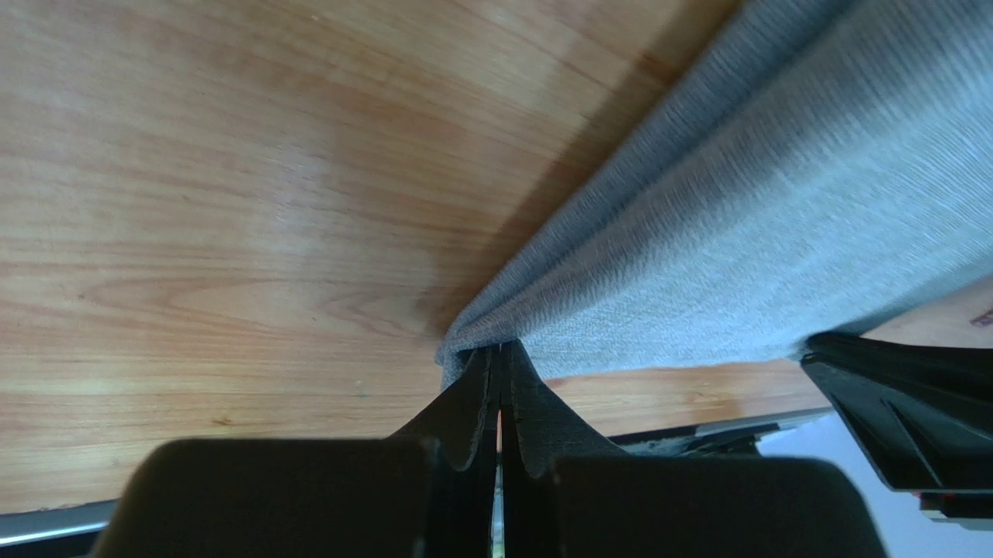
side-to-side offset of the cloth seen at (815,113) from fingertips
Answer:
Probably 5.8 cm right.
